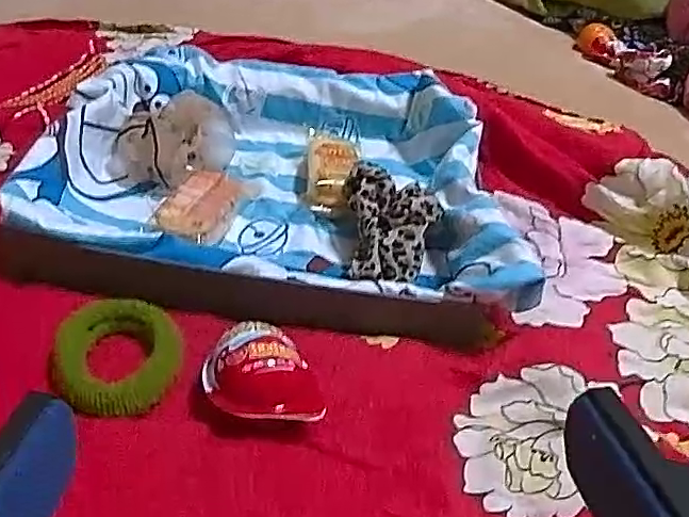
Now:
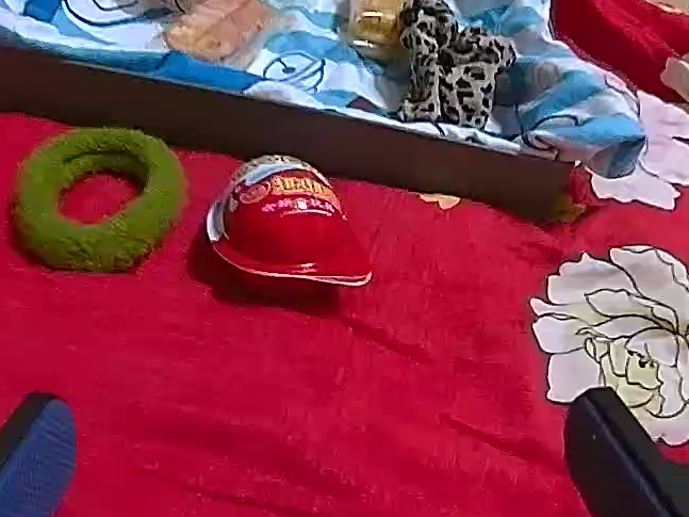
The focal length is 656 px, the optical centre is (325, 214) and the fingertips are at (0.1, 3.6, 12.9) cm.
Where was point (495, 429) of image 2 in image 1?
[422, 516]
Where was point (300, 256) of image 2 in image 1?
[273, 400]
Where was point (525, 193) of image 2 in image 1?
[451, 330]
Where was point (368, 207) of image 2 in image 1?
[326, 353]
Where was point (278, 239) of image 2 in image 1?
[256, 389]
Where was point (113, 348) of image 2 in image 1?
[137, 473]
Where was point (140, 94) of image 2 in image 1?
[140, 271]
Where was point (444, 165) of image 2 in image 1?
[384, 314]
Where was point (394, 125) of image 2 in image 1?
[343, 286]
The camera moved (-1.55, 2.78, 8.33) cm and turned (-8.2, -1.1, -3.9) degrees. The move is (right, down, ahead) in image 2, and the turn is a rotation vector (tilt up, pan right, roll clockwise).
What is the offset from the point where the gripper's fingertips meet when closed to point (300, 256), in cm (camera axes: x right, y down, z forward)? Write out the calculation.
Same point in image 1: (273, 400)
Lens distortion: too large to triangulate
Depth by eye ≈ 22.2 cm
Right of the camera = (x - centre x) * depth / focal length = (300 - 325) * 22.2 / 656 = -0.8 cm
Down from the camera = (y - centre y) * depth / focal length = (256 - 214) * 22.2 / 656 = 1.4 cm
From the fingertips = (right, down, depth) - fingertips = (-0.8, 1.4, 22.2) - (0.1, 3.6, 12.9) = (-0.9, -2.2, 9.3) cm
Would closing now pinch that exact spot? no
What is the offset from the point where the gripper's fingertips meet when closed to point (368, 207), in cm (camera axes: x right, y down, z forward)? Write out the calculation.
Same point in image 1: (326, 353)
Lens distortion: small
Without the rotation = (326, 353) rotated by (8.2, 1.1, 3.9) degrees = (332, 257)
Shift in y = 257 - 207 = 50 px
Pixels from centre = 257 - 214 = 43 px
Depth = (focal length * move down - pixels from centre * move ahead) / shift = (656 * 2.78 - 43 * 8.33) / 50 = (1823.68 - 358.19) / 50 = 1465.49 / 50 = 29.3 cm
Right of the camera = (x - centre x) * depth / focal length = (368 - 325) * 29.3 / 656 = 1.9 cm
Down from the camera = (y - centre y) * depth / focal length = (207 - 214) * 29.3 / 656 = -0.3 cm
From the fingertips = (right, down, depth) - fingertips = (1.9, -0.3, 29.3) - (0.1, 3.6, 12.9) = (1.8, -3.9, 16.4) cm
Would closing now pinch that exact spot? no
